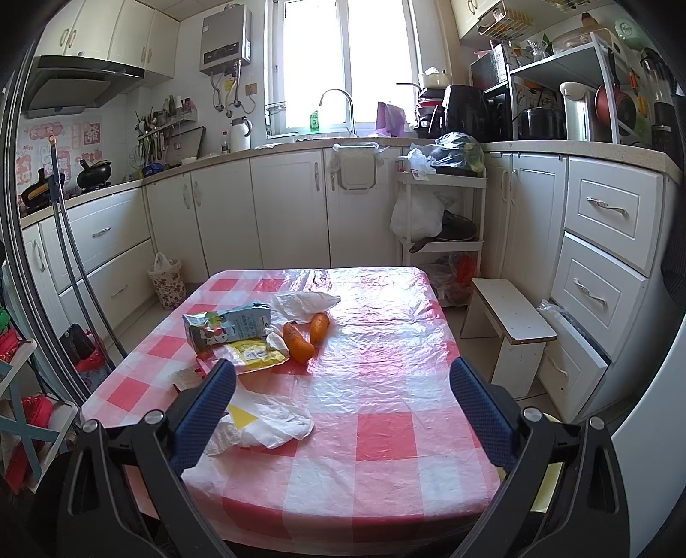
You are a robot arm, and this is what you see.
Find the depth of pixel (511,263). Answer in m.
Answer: Roughly 0.878 metres
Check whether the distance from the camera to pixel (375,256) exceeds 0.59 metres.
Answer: Yes
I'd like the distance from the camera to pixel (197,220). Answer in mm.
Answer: Roughly 1278 millimetres
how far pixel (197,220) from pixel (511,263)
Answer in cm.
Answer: Roughly 154.8 centimetres
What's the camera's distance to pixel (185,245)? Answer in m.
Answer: Roughly 1.343 metres
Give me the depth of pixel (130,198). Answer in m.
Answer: Roughly 1.083 metres
